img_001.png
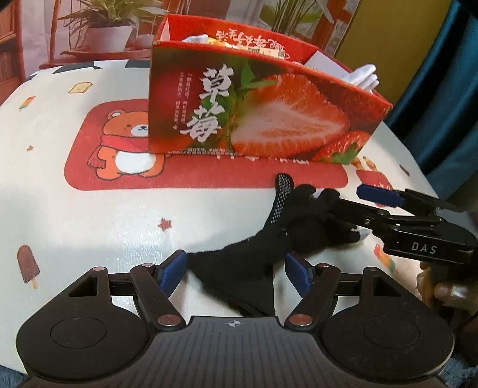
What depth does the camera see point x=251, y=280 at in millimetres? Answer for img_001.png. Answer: roughly 161 mm
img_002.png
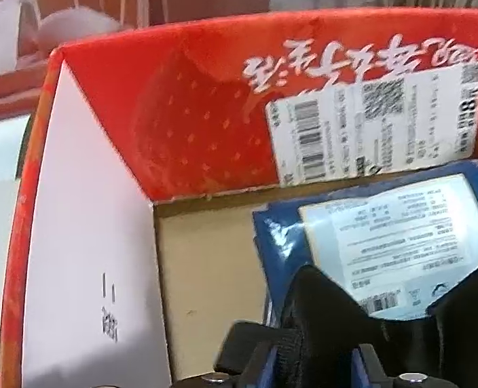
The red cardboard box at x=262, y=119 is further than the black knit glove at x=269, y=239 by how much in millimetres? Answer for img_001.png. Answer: roughly 42 mm
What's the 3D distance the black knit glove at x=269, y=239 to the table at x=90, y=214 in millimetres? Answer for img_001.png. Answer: roughly 157 mm
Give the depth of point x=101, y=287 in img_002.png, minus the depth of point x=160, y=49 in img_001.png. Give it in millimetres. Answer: 51 mm
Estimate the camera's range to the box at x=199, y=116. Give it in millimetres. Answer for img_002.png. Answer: roughly 258 mm
